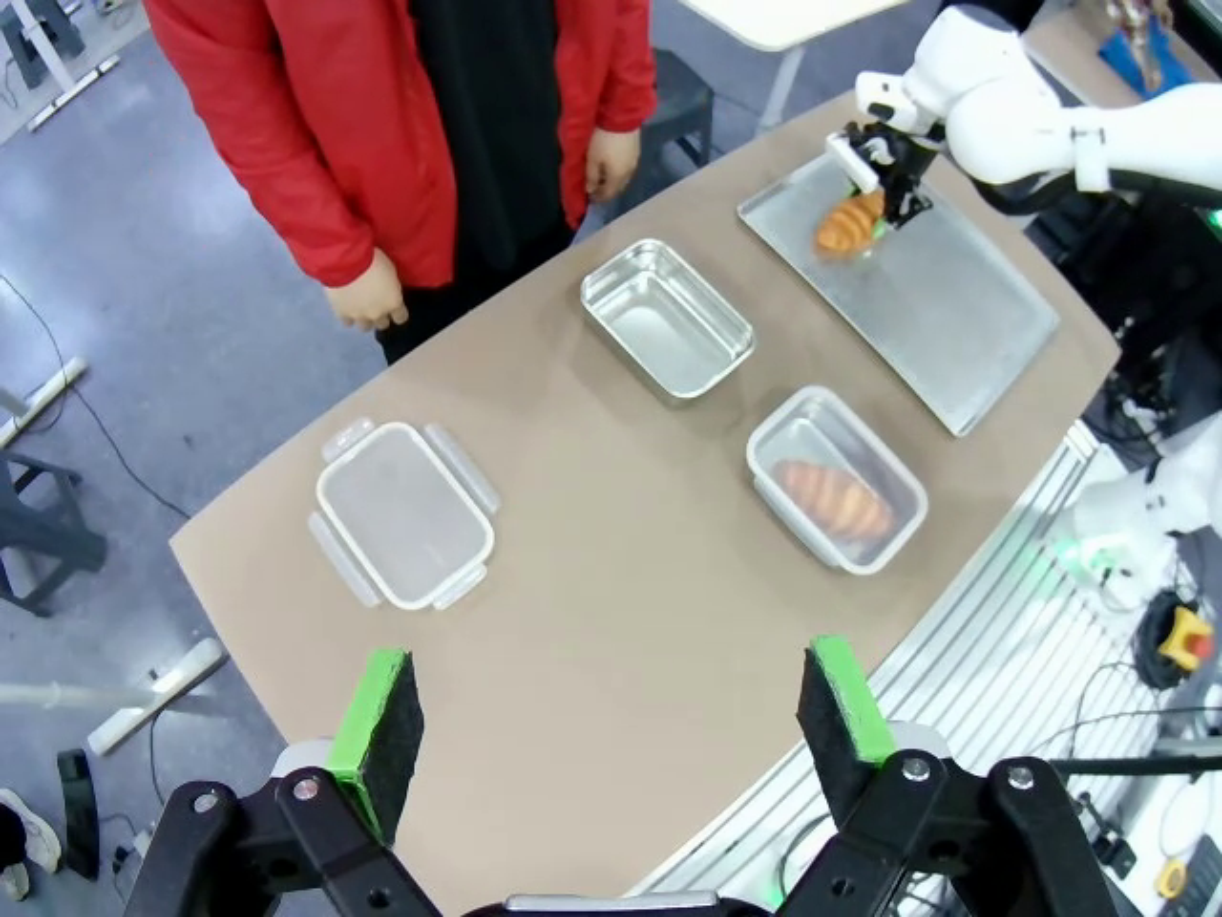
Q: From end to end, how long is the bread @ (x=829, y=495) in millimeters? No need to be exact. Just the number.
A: 130
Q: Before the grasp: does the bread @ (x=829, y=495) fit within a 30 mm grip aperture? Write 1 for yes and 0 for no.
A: 0
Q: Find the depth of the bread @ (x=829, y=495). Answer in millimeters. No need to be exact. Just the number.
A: 704
